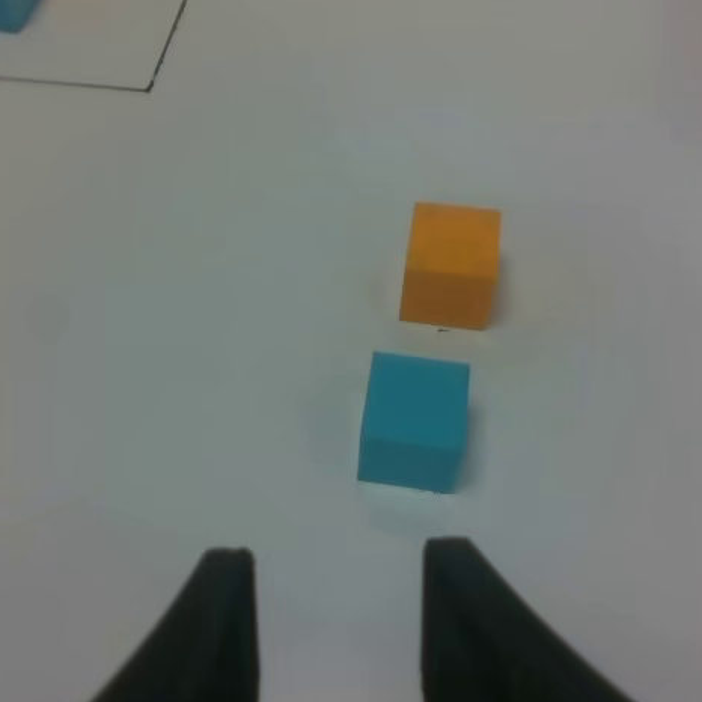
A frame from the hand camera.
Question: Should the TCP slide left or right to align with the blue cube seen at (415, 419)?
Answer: right

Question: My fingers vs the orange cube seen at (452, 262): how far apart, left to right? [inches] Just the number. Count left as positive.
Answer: -2.6

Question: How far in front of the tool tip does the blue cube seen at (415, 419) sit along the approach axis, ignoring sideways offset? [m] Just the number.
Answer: 0.223

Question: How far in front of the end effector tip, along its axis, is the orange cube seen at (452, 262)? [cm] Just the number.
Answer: 29.1

